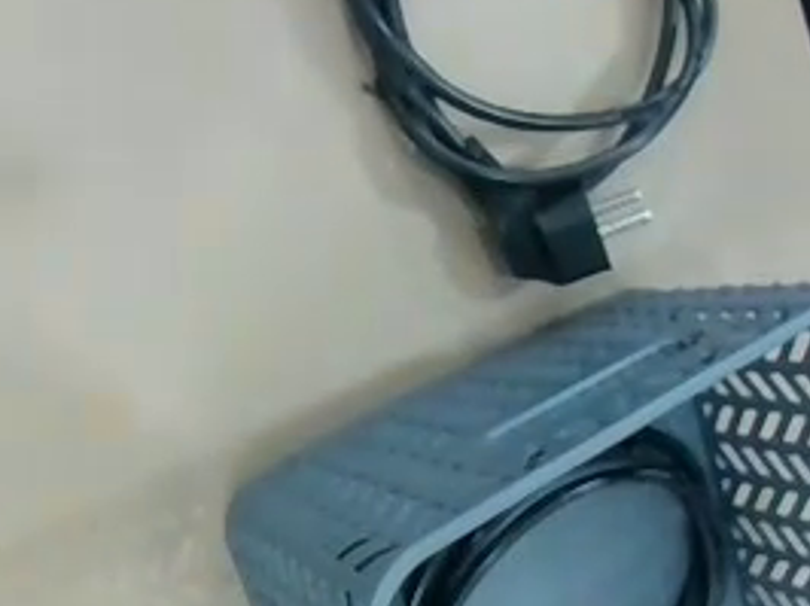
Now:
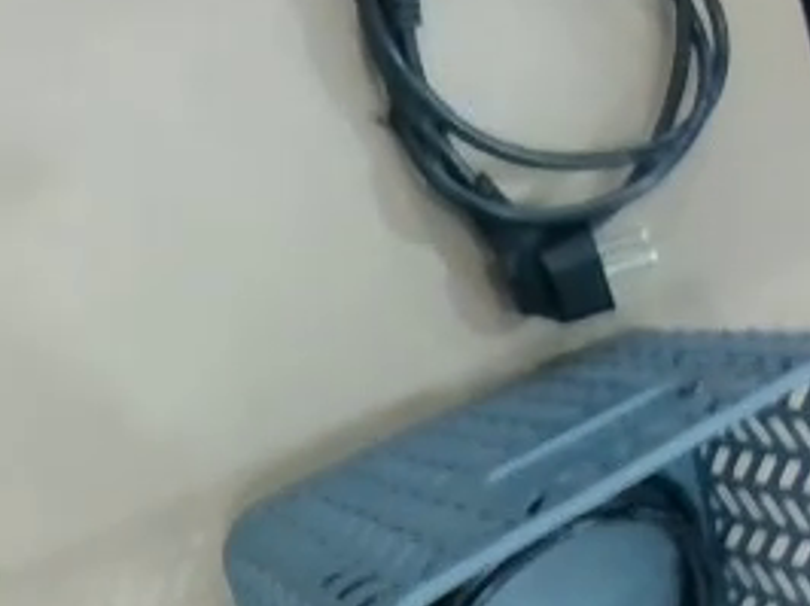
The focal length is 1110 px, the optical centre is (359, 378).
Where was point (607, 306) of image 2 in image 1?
[603, 267]
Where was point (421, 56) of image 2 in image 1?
[406, 22]
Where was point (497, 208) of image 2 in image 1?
[488, 171]
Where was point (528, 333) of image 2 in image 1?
[524, 297]
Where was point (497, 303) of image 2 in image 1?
[491, 266]
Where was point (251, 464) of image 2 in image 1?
[248, 437]
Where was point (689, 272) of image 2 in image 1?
[682, 233]
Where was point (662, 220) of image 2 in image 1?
[655, 182]
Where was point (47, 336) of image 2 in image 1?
[41, 316]
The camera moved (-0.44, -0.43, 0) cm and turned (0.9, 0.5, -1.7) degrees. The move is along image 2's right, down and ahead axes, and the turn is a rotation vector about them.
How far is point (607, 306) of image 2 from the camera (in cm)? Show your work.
Same point in image 1: (603, 267)
Lens distortion: small
Corrected for the turn = (603, 267) rotated by (-0.9, -0.5, 1.7) degrees = (595, 292)
Parallax in y = 292 - 306 = -14 px
Pixels from centre = 292 - 378 = -86 px
Depth = (focal length · move down - pixels from centre · move ahead) / parallax = (1110 · (-0.43) - (-86) · 0) / (-14) = (-477.3 - 0) / (-14) = -477.3 / (-14) = 34.1 cm
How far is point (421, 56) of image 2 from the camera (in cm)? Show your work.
Same point in image 1: (406, 22)
Lens distortion: too large to triangulate
Depth ≈ 33.8 cm
